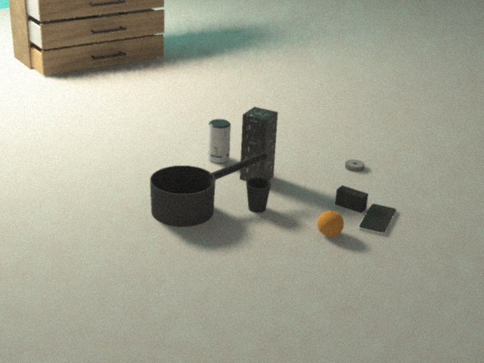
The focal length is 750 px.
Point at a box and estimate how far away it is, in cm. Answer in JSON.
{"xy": [259, 142], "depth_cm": 210.8}
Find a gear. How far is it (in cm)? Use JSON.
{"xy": [355, 165], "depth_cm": 226.7}
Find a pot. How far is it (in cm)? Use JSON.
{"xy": [189, 182], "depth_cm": 205.5}
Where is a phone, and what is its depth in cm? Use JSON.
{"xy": [377, 219], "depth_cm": 199.1}
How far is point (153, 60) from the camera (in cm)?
315.0
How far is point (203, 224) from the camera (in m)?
1.95
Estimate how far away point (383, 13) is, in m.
4.06
